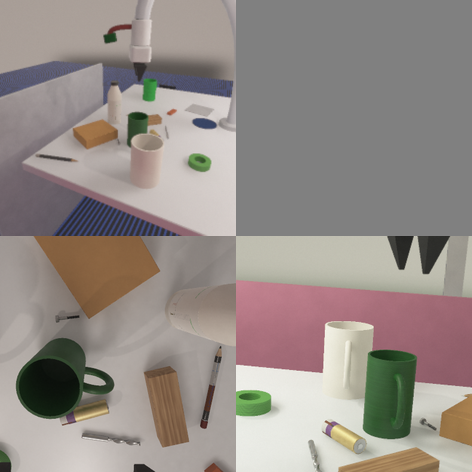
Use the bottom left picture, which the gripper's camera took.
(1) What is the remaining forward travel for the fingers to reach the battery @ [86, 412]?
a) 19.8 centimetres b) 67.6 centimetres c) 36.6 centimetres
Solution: a
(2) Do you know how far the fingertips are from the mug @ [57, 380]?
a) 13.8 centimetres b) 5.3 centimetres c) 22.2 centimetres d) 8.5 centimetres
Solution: c
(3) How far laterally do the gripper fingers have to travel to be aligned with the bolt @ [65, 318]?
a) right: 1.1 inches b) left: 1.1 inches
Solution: b
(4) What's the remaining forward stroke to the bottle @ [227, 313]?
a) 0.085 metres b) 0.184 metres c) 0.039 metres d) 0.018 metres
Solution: a
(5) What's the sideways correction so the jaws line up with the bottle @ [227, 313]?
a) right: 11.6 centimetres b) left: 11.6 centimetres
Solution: a
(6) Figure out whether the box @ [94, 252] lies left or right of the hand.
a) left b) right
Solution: b
